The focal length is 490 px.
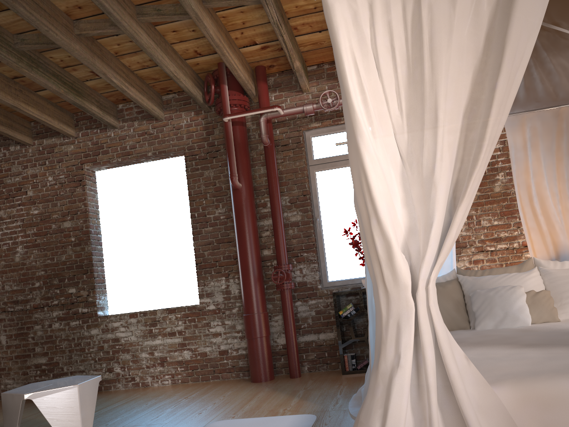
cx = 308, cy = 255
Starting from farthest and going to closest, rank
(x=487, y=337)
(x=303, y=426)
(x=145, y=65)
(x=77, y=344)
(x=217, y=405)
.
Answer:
1. (x=77, y=344)
2. (x=145, y=65)
3. (x=217, y=405)
4. (x=303, y=426)
5. (x=487, y=337)

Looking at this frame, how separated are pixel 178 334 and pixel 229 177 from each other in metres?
1.93

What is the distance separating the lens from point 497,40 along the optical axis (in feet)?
5.73

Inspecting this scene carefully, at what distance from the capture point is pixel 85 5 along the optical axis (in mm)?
4044

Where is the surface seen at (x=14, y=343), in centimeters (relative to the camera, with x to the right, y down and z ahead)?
(-361, 107, 602)

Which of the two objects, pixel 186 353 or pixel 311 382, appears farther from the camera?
pixel 186 353

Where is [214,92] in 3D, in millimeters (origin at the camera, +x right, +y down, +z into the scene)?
(-1014, -1741, 5210)

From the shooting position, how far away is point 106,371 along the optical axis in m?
5.78

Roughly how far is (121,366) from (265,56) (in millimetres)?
3859

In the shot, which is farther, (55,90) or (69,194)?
(69,194)

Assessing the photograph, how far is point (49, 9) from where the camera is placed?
12.9 ft

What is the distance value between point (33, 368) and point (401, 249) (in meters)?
5.71

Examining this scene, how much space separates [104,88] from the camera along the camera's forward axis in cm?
546

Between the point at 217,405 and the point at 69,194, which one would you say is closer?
the point at 217,405

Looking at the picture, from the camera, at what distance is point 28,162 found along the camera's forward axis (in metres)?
6.08

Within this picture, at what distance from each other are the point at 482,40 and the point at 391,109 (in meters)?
0.40

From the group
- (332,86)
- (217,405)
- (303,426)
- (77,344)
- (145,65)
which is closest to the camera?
(303,426)

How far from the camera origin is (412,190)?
1.84 m

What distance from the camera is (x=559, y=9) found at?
119 inches

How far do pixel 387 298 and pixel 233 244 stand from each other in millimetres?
3958

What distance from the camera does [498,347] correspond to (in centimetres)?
258

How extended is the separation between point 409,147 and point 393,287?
0.53 meters

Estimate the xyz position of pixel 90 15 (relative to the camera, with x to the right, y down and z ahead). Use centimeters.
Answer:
(-187, -205, 419)
